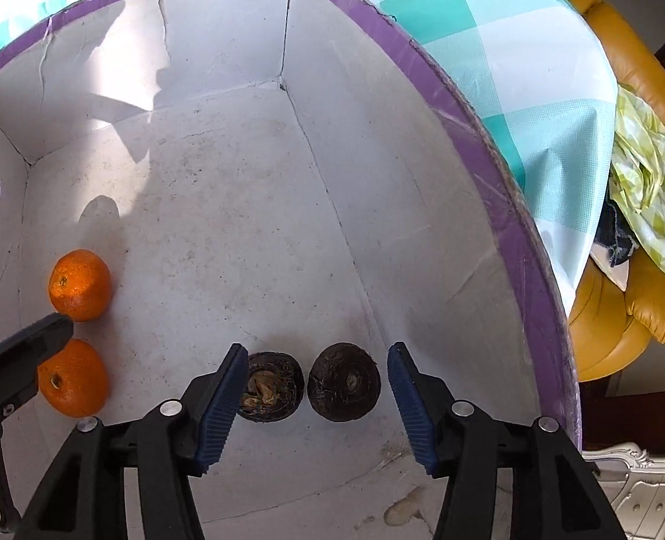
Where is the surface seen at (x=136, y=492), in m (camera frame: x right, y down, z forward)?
(-0.124, 0.142, 0.122)

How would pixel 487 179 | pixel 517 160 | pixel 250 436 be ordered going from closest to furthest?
pixel 487 179 < pixel 517 160 < pixel 250 436

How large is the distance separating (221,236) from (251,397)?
0.100 meters

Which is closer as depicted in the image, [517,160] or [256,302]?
[517,160]

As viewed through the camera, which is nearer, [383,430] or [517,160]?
[517,160]

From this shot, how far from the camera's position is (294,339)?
173 millimetres

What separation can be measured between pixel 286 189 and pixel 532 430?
0.190 m

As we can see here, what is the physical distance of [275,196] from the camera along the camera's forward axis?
0.642 ft

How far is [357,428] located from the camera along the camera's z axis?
16.5cm

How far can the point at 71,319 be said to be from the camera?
124mm

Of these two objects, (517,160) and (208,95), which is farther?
(208,95)

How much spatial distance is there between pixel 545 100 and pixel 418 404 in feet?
0.432

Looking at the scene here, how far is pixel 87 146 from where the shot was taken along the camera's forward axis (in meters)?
0.176

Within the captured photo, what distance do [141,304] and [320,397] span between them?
12.1cm

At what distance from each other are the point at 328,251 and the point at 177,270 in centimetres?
9.6

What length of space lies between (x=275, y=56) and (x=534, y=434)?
0.274 metres

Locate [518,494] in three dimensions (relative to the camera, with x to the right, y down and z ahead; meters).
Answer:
(0.049, 0.057, 0.050)

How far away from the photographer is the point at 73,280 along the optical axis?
122mm

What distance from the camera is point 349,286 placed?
0.618ft

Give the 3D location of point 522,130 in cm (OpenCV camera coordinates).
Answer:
(8.8, -6.4, 10.8)

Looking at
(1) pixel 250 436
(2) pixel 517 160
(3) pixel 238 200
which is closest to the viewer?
(2) pixel 517 160

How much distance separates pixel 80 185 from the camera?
16.7 cm

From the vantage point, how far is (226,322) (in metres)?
0.168
